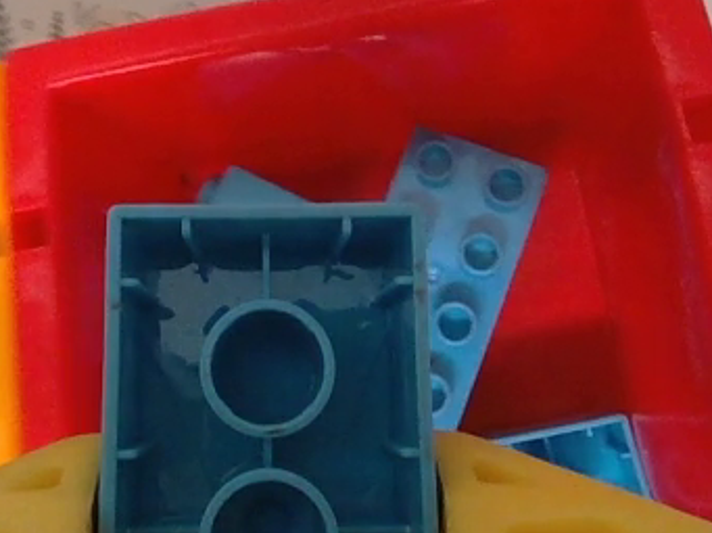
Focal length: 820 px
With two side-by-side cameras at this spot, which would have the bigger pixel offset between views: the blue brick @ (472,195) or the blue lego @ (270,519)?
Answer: the blue lego
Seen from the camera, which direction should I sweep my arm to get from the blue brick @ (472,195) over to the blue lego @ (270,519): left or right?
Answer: left
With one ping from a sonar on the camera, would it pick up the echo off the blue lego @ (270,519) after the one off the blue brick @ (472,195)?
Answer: no
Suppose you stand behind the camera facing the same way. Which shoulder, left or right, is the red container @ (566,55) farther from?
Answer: left
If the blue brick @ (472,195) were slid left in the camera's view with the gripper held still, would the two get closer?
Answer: yes
